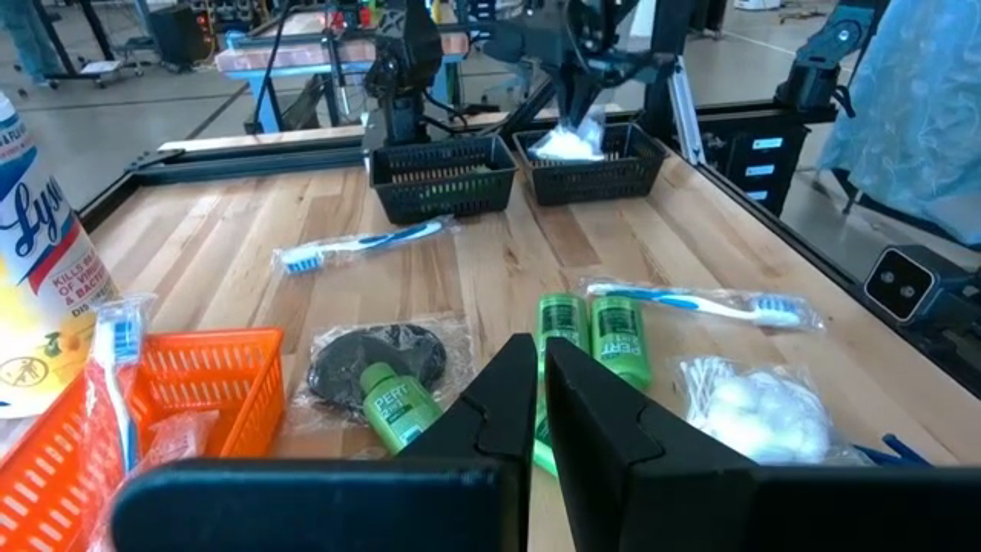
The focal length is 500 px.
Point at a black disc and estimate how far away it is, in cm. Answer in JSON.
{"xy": [403, 345], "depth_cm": 36.2}
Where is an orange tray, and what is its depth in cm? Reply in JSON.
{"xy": [209, 370], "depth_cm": 32.3}
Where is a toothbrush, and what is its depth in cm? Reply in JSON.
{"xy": [304, 258], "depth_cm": 47.1}
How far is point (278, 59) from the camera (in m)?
1.574
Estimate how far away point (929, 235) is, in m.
1.919
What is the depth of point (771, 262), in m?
0.448
